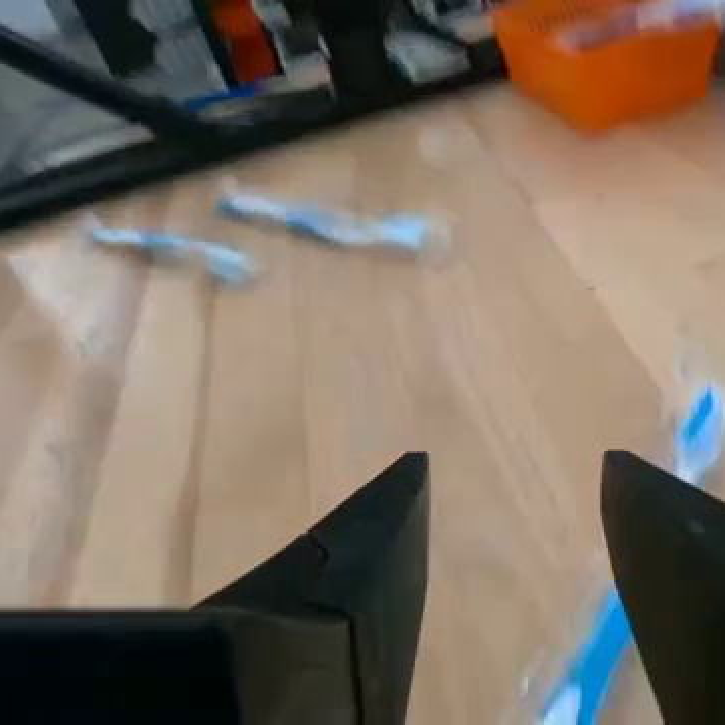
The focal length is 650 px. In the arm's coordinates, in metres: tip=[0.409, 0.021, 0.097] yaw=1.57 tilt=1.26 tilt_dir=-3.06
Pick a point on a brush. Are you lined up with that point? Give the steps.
Brush: at (603, 641)
Spot straight below the gripper: (581, 722)
Gap right in the image: about 0.010 m
Gap up in the image: about 0.021 m
Image right, in the arm's axes = (cos(yaw), sin(yaw)) = (cos(1.57), sin(1.57)) = (0.001, 1.000)
Image up, in the arm's axes = (-sin(yaw), cos(yaw)) = (-1.000, 0.001)
Move = gap right * image right + gap up * image up = 0.010 * (0.001, 1.000) + 0.021 * (-1.000, 0.001) = (-0.021, 0.010) m
New position = tip + move = (0.409, 0.021) + (-0.021, 0.010) = (0.388, 0.031) m
Distance to move = sqrt((-0.021)^2 + 0.010^2) = 0.023 m
Lined up (within 0.02 m)? 0.023 >= 0.02, so no
